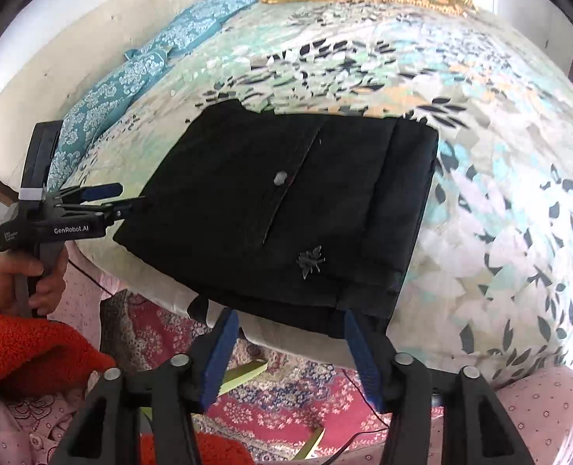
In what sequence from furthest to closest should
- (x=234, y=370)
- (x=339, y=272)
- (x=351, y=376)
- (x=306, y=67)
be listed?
(x=351, y=376) > (x=234, y=370) > (x=306, y=67) > (x=339, y=272)

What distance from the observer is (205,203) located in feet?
0.700

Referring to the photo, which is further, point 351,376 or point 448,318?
point 351,376

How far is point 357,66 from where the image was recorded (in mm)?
349

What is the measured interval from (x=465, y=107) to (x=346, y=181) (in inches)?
10.98

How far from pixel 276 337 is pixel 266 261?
7.7 cm

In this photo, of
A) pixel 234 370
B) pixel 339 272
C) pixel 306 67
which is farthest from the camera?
pixel 234 370

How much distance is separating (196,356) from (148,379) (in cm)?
2.0

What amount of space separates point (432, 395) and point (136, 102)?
92.1 cm

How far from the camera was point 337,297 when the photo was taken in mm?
137

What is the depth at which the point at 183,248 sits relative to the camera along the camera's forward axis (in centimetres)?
19.8

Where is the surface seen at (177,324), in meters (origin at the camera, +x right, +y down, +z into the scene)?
(-0.371, 0.306, 0.711)

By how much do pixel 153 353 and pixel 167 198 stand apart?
0.739m

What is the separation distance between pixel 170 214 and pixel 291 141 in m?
0.139

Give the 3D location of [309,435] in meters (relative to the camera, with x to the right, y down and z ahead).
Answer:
(0.061, 0.537, 0.470)

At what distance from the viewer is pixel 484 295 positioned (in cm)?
14.4

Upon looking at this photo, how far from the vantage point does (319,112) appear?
0.304m

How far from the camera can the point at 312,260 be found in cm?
15.3

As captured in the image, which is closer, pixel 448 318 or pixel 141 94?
pixel 448 318

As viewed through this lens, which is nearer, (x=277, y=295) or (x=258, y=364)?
(x=277, y=295)

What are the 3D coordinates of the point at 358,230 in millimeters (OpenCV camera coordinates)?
(46, -1, 150)

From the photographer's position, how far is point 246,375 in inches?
18.42

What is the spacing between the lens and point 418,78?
0.297 m
